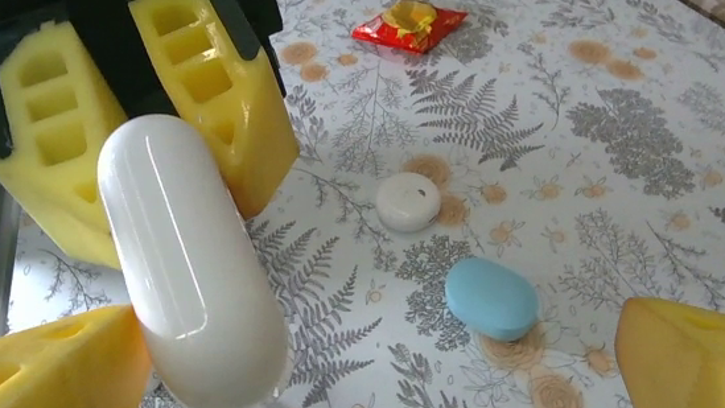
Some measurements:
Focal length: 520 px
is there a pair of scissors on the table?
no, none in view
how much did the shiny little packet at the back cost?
i can't tell its price from the photo.
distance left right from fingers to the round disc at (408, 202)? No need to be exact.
right 1 inch
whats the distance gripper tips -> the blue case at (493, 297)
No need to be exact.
about 10 inches
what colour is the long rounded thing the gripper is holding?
shiny white
